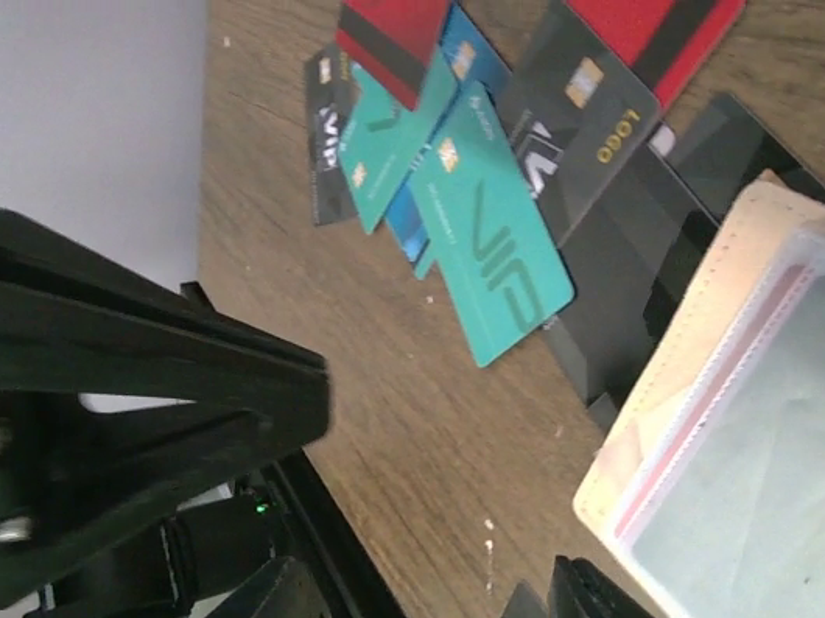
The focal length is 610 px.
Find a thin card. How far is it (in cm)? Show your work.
Location: (638, 245)
Endpoints: (565, 372), (678, 178)
Apparent size = √((678 - 565)² + (372 - 178)²) = 225 px
Physical size ≈ 6.5 cm
Depth = focal length · physical size / apparent size = 610 · 6.5 / 225 = 17.6 cm
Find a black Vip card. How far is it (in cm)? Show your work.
Location: (332, 97)
Endpoints: (328, 46), (337, 221)
Apparent size = √((337 - 328)² + (221 - 46)²) = 175 px
Physical size ≈ 8.6 cm
Depth = focal length · physical size / apparent size = 610 · 8.6 / 175 = 30.0 cm
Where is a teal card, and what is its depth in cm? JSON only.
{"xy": [494, 249], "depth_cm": 21.2}
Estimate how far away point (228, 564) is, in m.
0.390
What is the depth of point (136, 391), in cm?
11.0
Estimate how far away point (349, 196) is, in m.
0.298
